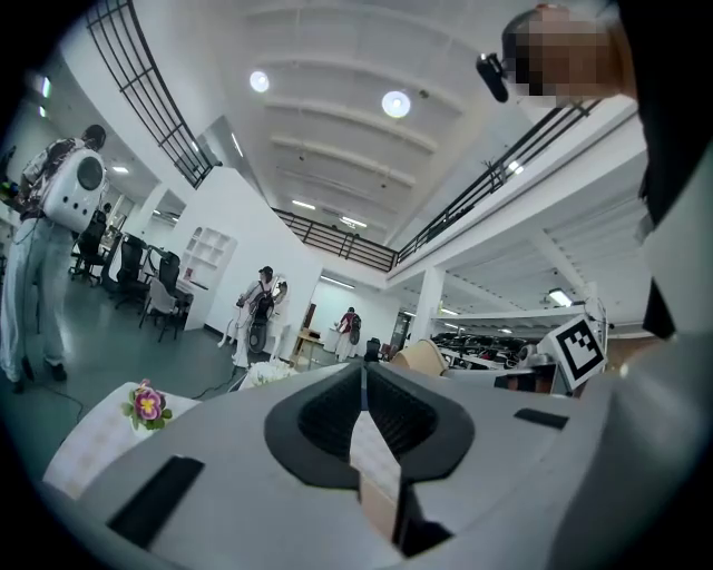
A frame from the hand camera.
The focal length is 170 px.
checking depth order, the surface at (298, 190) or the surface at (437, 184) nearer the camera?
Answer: The surface at (437, 184).
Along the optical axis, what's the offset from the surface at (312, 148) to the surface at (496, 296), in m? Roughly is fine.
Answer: -1.5 m.
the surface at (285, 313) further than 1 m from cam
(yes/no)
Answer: Yes.
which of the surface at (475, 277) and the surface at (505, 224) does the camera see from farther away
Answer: The surface at (475, 277).
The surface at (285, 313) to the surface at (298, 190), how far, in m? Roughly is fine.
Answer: 6.8 m.
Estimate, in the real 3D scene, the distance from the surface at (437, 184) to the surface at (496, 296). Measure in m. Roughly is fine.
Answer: 3.1 m.
